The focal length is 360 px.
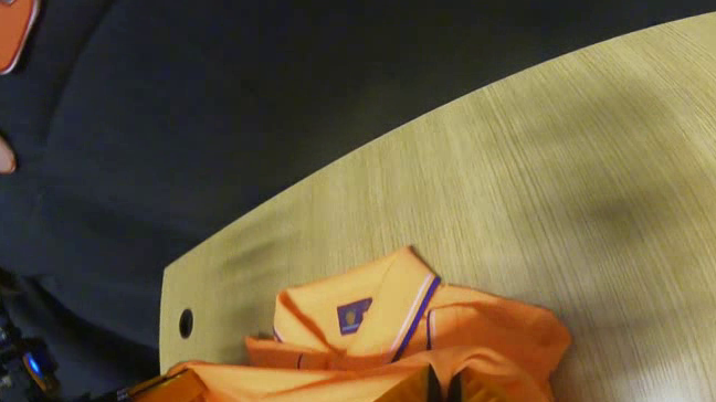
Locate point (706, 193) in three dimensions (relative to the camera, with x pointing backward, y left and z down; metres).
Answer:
(-0.145, -0.220, -0.010)

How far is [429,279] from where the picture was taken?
0.24 metres

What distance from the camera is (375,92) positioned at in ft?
1.01

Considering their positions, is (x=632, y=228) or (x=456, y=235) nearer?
(x=632, y=228)

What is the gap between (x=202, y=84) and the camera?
0.888 ft

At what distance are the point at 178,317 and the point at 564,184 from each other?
0.55 metres

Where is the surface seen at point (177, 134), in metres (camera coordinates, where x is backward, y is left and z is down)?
(-0.323, 0.187, -0.077)

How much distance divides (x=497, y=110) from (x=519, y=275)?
0.17 metres

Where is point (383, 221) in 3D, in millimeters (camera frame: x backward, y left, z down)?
(-309, -22, 20)

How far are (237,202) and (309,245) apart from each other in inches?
6.40

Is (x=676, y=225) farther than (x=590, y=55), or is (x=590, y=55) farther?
(x=590, y=55)

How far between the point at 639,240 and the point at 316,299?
0.26 m

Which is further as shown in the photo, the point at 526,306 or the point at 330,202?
the point at 330,202

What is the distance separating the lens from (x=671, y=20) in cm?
20.3

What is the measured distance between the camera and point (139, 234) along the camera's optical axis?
1.657 ft

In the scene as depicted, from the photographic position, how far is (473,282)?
0.23m

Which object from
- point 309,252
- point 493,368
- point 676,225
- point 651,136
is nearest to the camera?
point 493,368

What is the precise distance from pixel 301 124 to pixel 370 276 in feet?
0.58

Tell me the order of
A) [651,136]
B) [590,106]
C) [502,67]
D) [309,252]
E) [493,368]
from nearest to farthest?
[493,368]
[651,136]
[590,106]
[502,67]
[309,252]

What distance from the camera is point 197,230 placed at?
51.9 centimetres

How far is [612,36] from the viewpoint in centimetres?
24.1

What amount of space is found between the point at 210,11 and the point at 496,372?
0.30 m

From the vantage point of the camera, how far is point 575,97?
0.25m
